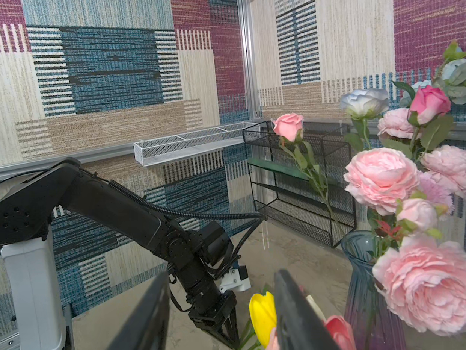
The yellow tulip near (263, 311) — how much sideways and how much up or down to line up?
(A) right: 3.5 cm and up: 14.0 cm
(B) left: 3.5 cm and down: 14.0 cm
(C) right: 3.5 cm and down: 14.0 cm
(D) left: 3.5 cm and up: 14.0 cm
(C) right: 3.5 cm and down: 14.0 cm
what's the in-plane offset to the bloom near (433, 292) from the tool tip's line
(A) right: 17.3 cm and up: 10.8 cm
(B) left: 17.3 cm and down: 10.8 cm
(C) left: 17.3 cm and up: 10.8 cm
(D) right: 17.3 cm and down: 10.8 cm
(D) right: 17.3 cm and down: 10.8 cm
How much reach is still needed along the approach axis to get level with the yellow tulip near (263, 311)?
(A) 0.9 cm
(B) 1.9 cm
(C) 7.9 cm
(D) 3.8 cm
(C) 7.9 cm
For this image, determine the depth of the bloom near (433, 292).
(A) 9.9 cm
(B) 20.9 cm
(B) 20.9 cm
